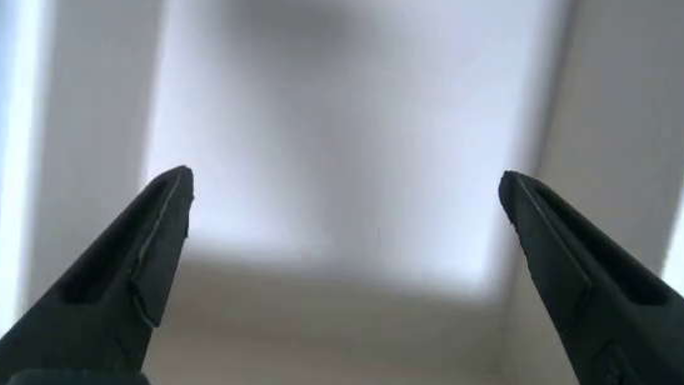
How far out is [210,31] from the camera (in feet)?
1.06

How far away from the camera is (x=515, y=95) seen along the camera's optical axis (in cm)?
35.2

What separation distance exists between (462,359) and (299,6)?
331mm

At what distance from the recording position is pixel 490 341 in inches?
14.39

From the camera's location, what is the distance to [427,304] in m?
0.36

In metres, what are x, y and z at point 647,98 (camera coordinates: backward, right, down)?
(-0.244, 0.176, -0.055)

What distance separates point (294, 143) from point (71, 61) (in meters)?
0.17

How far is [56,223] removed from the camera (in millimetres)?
217

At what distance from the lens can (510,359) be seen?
34.3 centimetres

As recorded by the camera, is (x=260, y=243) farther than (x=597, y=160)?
Yes

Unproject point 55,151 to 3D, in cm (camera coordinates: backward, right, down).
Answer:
(-20.4, -15.0, -2.1)

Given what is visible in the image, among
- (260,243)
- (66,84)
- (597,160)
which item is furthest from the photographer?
(260,243)

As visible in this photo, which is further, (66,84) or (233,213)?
(233,213)

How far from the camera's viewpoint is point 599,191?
268 mm

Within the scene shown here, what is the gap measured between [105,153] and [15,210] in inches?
2.96

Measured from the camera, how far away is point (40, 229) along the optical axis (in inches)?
7.96

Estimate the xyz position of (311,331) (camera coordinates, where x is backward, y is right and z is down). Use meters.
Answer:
(-0.353, -0.026, 0.120)

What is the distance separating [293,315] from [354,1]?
10.55 inches

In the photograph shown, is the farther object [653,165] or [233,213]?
[233,213]

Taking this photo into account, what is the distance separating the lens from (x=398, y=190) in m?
0.35

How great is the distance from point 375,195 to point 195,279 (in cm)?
16.8

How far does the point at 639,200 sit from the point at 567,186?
0.197 feet

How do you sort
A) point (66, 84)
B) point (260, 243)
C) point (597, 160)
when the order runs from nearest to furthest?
point (66, 84) < point (597, 160) < point (260, 243)
